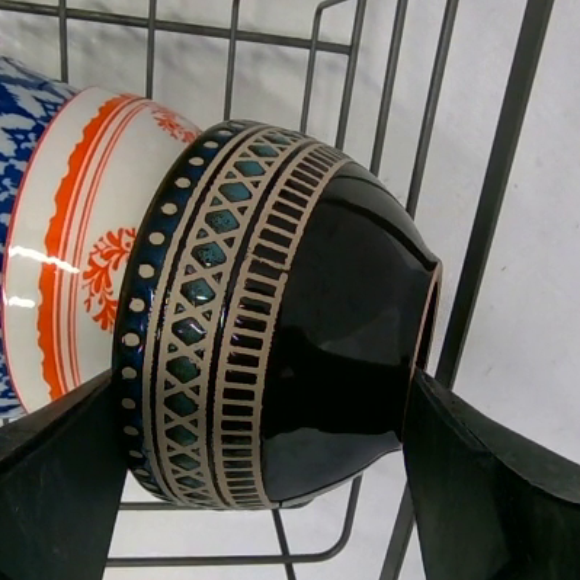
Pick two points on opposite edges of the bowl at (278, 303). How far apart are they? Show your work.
Physical span ≈ 9.0 cm
Edges: (234, 507), (313, 139)
Span in pixels = √((313 - 234)² + (507 - 139)²) = 376 px
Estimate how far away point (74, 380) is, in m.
0.148
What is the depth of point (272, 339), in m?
0.116
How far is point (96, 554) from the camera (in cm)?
12.0
